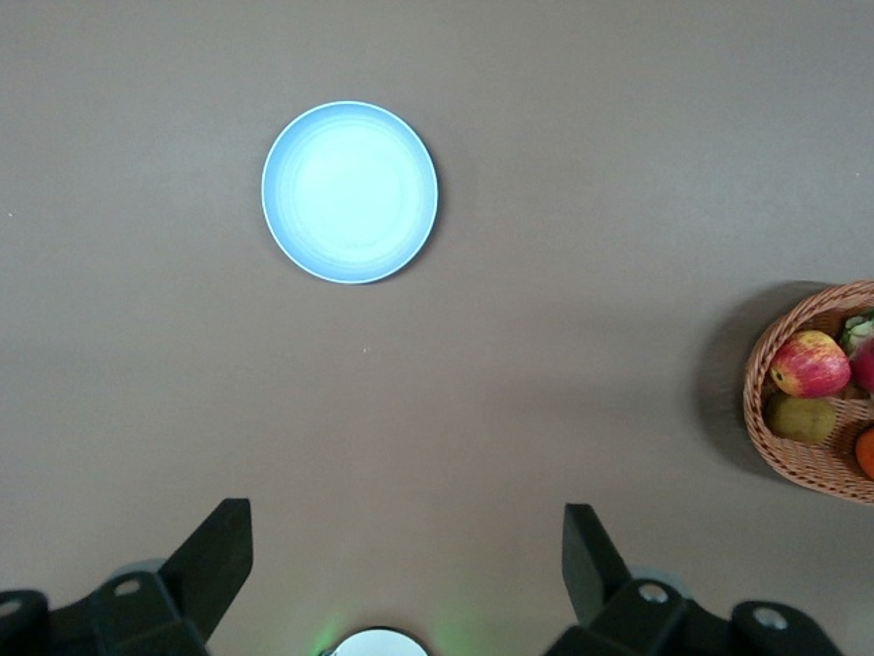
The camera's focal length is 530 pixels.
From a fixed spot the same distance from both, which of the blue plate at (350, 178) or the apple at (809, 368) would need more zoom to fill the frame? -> The apple.
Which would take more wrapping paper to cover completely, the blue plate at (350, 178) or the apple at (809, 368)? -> The blue plate.
